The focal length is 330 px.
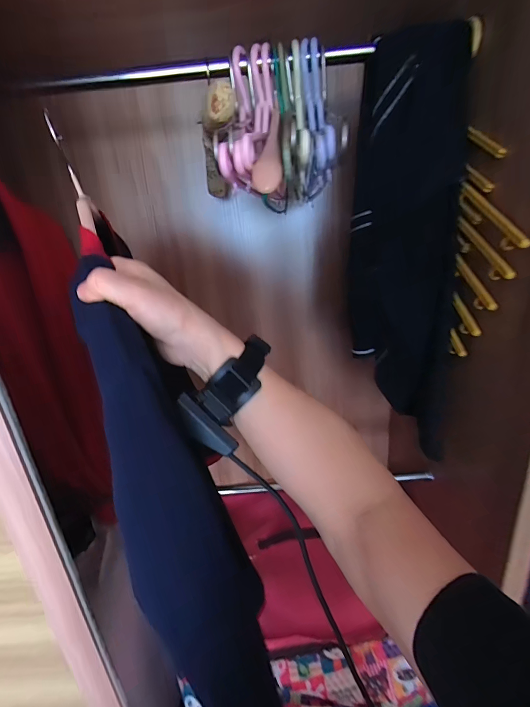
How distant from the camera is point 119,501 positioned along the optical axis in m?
0.245

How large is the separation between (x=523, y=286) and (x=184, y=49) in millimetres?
609

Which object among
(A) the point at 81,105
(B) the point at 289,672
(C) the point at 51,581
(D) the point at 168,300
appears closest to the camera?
(D) the point at 168,300

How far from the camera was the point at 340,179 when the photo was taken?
2.539 feet

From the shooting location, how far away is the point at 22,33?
487 millimetres

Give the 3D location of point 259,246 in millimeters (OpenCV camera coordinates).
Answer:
(-15, -267, 838)

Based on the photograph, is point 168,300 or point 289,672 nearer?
point 168,300

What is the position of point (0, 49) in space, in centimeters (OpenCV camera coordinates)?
(-38.7, -44.3, 48.8)

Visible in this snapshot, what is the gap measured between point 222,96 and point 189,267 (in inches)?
20.12

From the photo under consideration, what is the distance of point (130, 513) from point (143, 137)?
2.595 feet

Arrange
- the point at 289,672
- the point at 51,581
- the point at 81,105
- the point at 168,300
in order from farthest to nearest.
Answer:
1. the point at 81,105
2. the point at 289,672
3. the point at 51,581
4. the point at 168,300

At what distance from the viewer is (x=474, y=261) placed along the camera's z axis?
1.609ft

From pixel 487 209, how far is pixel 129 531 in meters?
0.559

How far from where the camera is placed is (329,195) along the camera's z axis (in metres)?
0.790

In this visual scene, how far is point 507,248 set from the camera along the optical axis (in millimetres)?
423

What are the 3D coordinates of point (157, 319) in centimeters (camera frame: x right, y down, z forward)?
(-8.2, -2.6, 25.4)

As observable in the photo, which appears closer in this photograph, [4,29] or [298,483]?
[298,483]

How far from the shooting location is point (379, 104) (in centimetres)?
49.7

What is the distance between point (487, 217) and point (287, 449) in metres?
0.425

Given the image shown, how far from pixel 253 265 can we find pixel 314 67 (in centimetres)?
42.2

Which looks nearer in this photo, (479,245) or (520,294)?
(520,294)

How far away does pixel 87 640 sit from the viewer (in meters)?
0.442

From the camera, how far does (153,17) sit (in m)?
0.506
